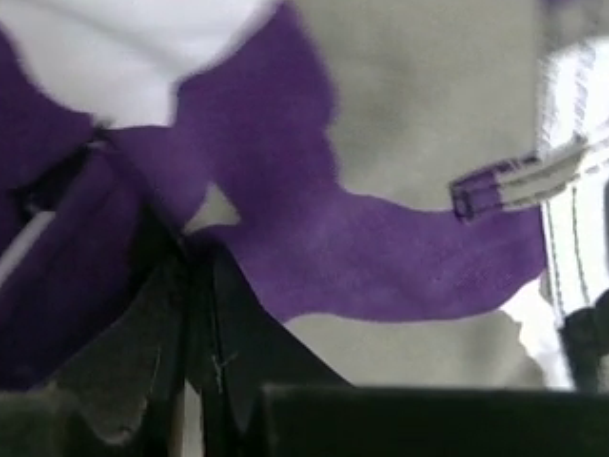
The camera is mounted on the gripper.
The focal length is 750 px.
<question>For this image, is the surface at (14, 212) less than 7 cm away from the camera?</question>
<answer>no</answer>
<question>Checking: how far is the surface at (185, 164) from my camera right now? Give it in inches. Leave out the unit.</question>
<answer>5.2</answer>
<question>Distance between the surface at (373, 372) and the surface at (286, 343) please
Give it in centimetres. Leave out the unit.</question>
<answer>8.2</answer>
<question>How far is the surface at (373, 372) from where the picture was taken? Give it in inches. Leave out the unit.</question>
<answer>6.9</answer>
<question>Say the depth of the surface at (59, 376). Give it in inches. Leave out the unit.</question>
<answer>3.3</answer>
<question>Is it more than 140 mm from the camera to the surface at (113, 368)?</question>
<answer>no</answer>
